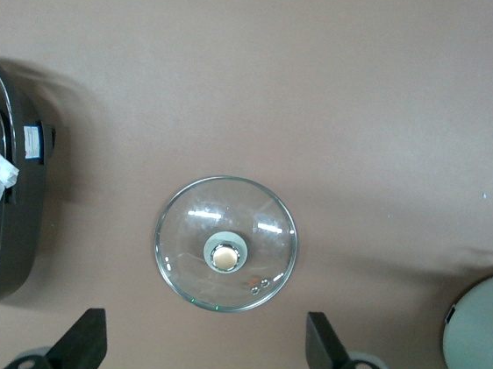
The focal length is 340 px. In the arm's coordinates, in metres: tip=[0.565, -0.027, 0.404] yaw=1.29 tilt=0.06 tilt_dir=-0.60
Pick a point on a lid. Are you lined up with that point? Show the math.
Lid: at (225, 244)
Spot straight below the gripper: (226, 204)
Gap right in the image ≈ -0.001 m
Gap up in the image ≈ -0.057 m
Image right, in the arm's axes = (cos(yaw), sin(yaw)) = (cos(1.29), sin(1.29)) = (0.277, 0.961)
Image up, in the arm's axes = (-sin(yaw), cos(yaw)) = (-0.961, 0.277)
Move = gap right × image right + gap up × image up = -0.001 × (0.277, 0.961) + (-0.057) × (-0.961, 0.277) = (0.054, -0.017) m
Target = tip + move = (0.565, -0.027) + (0.054, -0.017) = (0.619, -0.044) m
Distance to move = √(0.054² + (-0.017)²) = 0.057 m
Lined up (within 0.02 m)? 0.057 ≥ 0.02, so no
